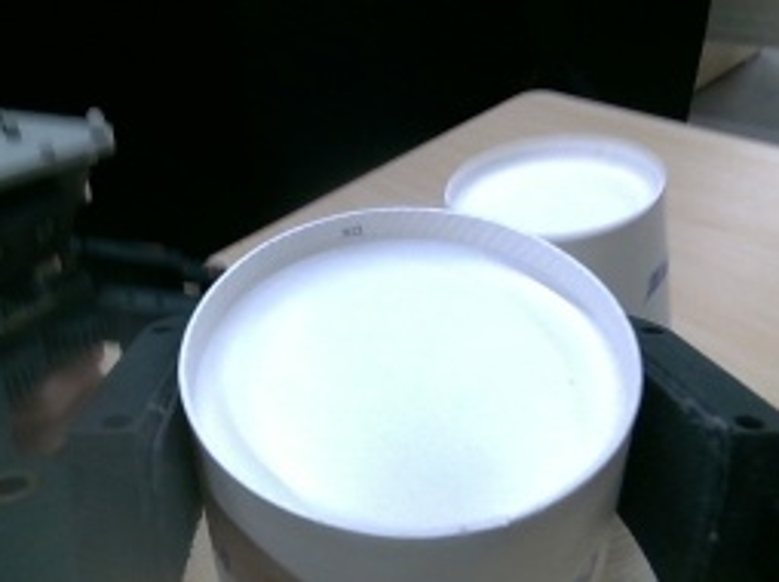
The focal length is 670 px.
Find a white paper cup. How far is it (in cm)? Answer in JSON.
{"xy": [409, 369], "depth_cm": 8.2}
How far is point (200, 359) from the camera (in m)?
0.083
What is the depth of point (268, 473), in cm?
7.3
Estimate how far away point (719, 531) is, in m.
0.073
